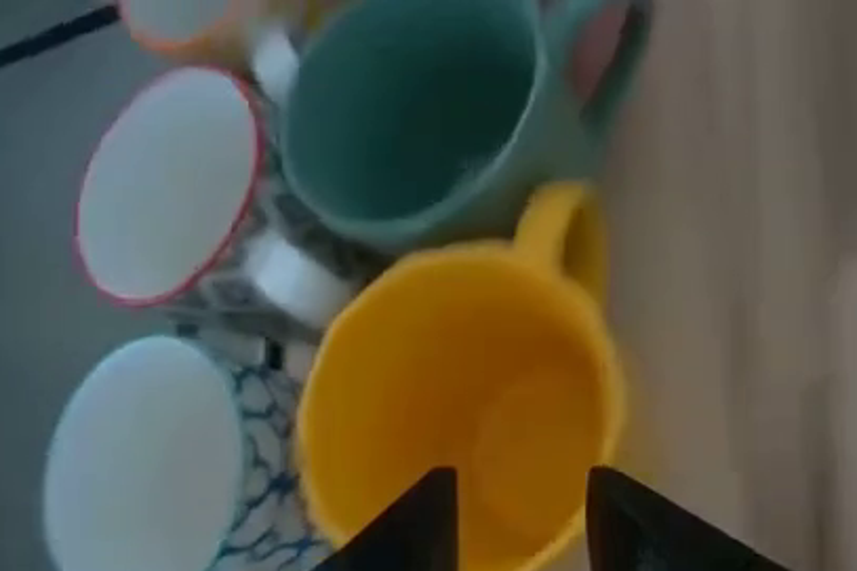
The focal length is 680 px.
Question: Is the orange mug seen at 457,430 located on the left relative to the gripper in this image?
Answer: yes

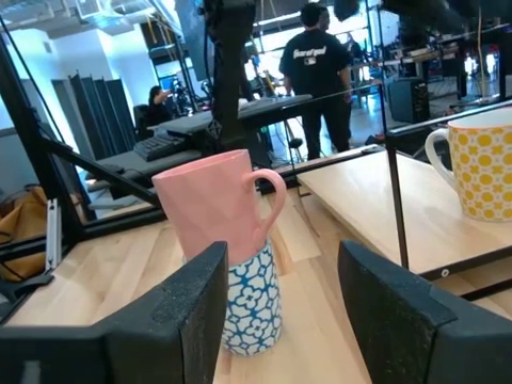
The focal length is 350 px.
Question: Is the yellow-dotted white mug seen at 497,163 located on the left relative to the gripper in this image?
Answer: no

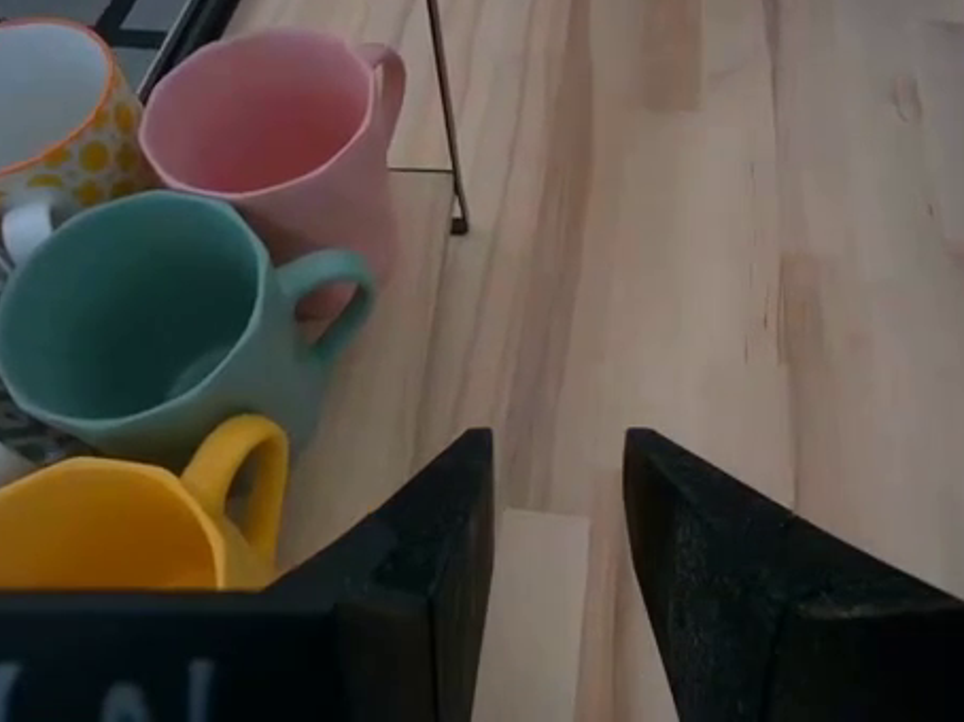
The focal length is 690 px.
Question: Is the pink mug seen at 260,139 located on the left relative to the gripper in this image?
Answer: yes

